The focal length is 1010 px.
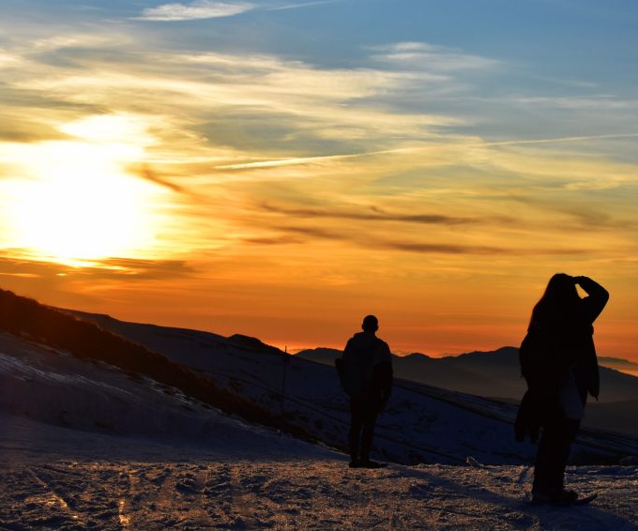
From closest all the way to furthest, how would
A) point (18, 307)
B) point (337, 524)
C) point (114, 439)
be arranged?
point (337, 524) < point (114, 439) < point (18, 307)

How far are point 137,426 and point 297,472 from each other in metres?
11.4

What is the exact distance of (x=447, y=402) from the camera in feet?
262

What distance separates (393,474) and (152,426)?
38.9 feet

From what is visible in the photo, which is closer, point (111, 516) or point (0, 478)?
point (111, 516)

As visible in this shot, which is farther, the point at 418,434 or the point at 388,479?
the point at 418,434

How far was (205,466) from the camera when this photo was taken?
12.8m

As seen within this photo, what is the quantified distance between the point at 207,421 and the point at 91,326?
15.6 meters

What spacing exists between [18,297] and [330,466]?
29089 millimetres

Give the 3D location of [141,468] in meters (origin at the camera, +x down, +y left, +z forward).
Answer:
(2.42, 2.12, 12.05)

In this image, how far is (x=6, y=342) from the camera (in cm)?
2851

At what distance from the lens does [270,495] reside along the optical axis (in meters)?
9.86

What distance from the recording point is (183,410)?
2577 cm

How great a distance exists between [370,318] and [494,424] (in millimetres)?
61092

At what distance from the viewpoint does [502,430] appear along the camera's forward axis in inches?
2821

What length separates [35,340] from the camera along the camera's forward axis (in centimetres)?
3232

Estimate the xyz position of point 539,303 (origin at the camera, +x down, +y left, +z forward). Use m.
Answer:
(0.36, -2.11, 9.64)

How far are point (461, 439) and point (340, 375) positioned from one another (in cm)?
5532

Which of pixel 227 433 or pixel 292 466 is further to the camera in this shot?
pixel 227 433

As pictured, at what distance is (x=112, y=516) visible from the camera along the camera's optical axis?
8.41 m

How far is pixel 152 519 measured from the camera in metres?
8.36

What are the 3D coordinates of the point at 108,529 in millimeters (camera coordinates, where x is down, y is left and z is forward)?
(2047, 1632, 7845)

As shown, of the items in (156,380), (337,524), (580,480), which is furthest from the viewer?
(156,380)
